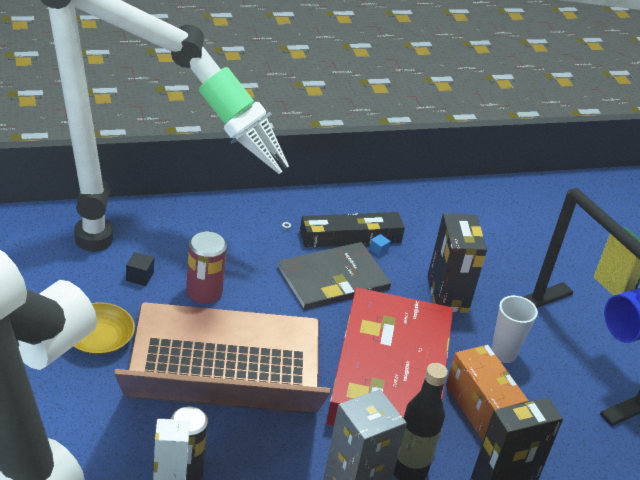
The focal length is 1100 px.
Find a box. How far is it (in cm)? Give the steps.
Position in the image: (456, 261)
Opposite edges: (446, 305), (469, 214)
Size in the image = sqrt((469 - 446)^2 + (305 - 214)^2) = 94 px
Real size ≈ 17.3 cm
Depth = focal length * real size / size in the image = 1100 * 17.3 / 94 = 202.4 cm
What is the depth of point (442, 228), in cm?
200.9
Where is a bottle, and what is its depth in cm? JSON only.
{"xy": [422, 427], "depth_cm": 164.1}
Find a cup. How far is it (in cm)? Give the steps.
Position in the image: (512, 327)
Opposite edges: (497, 322), (526, 336)
Size in the image = sqrt((526 - 497)^2 + (336 - 322)^2) = 32 px
Real size ≈ 5.7 cm
Depth = focal length * real size / size in the image = 1100 * 5.7 / 32 = 195.9 cm
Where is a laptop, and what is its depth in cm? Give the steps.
Position in the image: (224, 357)
Opposite edges: (132, 349), (317, 366)
Size in the image = sqrt((317 - 132)^2 + (366 - 349)^2) = 186 px
Real size ≈ 31.5 cm
Depth = focal length * real size / size in the image = 1100 * 31.5 / 186 = 186.3 cm
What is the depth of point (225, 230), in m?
2.140
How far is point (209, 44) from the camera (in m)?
4.046
